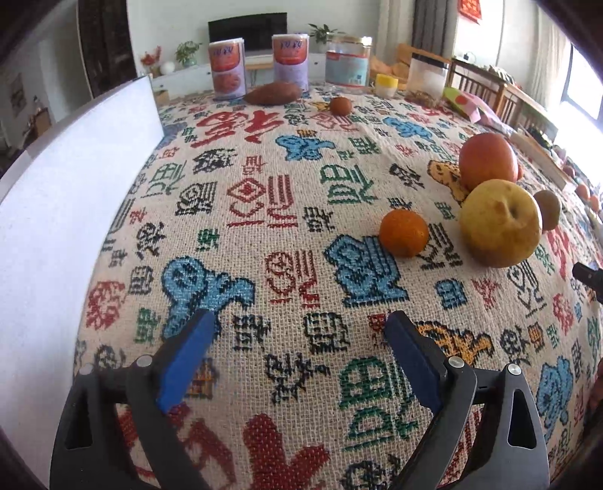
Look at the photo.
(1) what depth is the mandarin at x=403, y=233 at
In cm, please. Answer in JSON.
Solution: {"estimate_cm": 12.6}
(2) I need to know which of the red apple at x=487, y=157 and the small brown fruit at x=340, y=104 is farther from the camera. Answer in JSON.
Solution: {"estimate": "small brown fruit"}
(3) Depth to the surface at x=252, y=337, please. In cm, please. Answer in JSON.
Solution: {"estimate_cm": 10.8}
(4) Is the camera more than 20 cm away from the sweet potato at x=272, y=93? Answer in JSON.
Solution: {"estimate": true}
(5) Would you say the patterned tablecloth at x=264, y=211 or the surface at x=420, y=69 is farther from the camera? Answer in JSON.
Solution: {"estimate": "surface at x=420, y=69"}
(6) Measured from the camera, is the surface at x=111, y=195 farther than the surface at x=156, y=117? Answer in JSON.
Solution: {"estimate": false}
